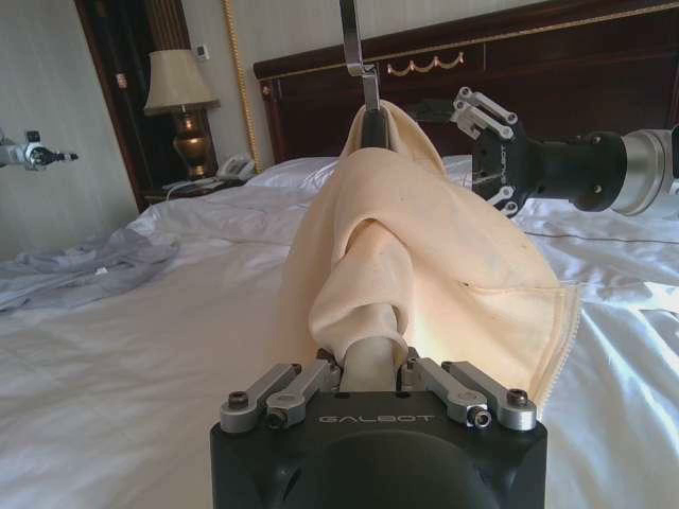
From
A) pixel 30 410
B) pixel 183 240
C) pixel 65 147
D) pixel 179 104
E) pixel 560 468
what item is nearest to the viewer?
pixel 560 468

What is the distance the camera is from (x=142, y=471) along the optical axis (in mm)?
485

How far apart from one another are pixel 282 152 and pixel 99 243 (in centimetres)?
128.5

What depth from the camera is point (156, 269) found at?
3.565 ft

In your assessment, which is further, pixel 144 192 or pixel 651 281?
pixel 144 192

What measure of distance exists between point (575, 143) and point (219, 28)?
2.556 m

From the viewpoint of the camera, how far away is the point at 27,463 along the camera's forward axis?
49.4cm

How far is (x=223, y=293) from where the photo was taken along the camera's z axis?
35.97 inches

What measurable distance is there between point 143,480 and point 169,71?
2373mm

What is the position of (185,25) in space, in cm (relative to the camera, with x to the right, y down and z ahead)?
(-96.0, -143.6, 253.8)

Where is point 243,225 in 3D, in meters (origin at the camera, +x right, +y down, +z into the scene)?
(-0.304, -0.108, 1.292)

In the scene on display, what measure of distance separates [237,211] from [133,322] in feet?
2.089

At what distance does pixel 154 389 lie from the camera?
2.020 feet

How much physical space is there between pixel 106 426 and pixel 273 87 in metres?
2.073

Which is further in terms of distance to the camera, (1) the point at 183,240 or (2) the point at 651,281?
(1) the point at 183,240

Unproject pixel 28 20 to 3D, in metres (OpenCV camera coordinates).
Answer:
(-2.160, -1.650, 2.858)

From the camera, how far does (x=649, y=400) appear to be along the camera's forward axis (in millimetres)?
487

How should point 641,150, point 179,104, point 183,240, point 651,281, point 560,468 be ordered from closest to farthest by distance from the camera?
point 641,150 < point 560,468 < point 651,281 < point 183,240 < point 179,104

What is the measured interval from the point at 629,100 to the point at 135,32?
3270 millimetres

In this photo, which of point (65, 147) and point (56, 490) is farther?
point (65, 147)

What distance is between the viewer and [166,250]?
44.30 inches

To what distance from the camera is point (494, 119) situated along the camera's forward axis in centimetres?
35.7

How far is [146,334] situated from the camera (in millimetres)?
772
